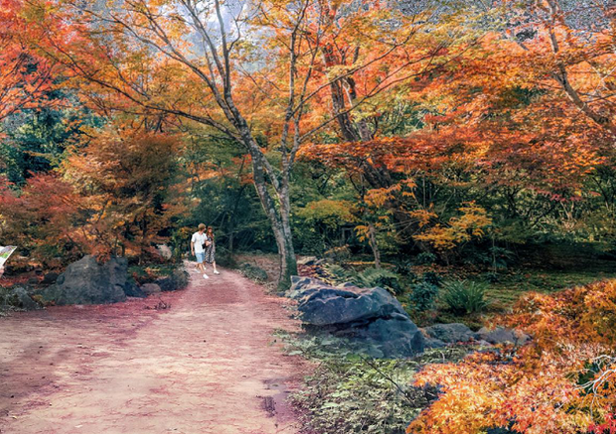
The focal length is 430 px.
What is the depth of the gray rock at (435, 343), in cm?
577.0
